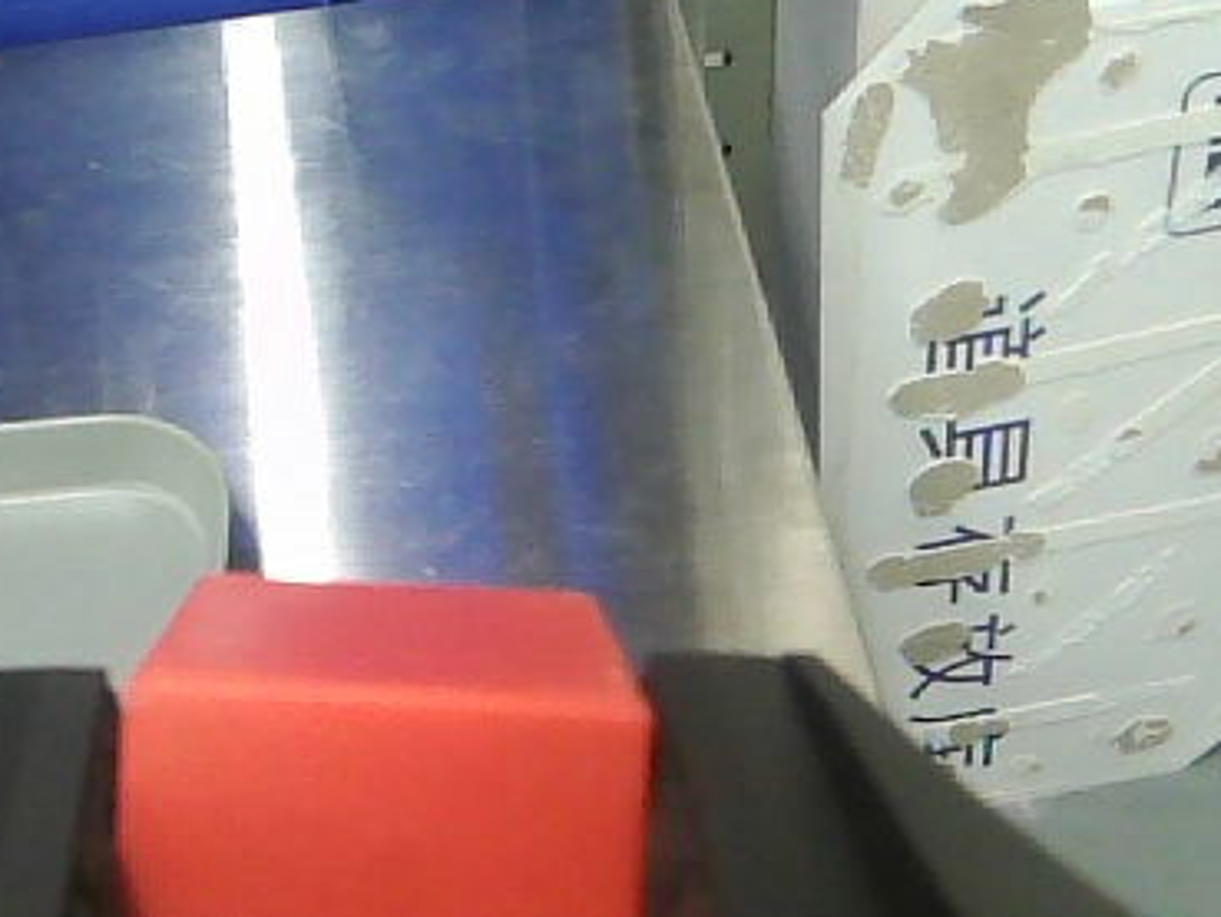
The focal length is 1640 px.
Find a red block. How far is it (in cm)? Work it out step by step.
Pixel: (385, 782)
Edge pixels: (122, 875), (638, 895)
Apparent size = sqrt((638 - 122)^2 + (895 - 875)^2) = 516 px
Physical size ≈ 3.2 cm
Depth = focal length * physical size / apparent size = 1640 * 3.2 / 516 = 10.2 cm
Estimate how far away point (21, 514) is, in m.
0.386
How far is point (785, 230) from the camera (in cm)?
89.2
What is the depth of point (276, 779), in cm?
10.0
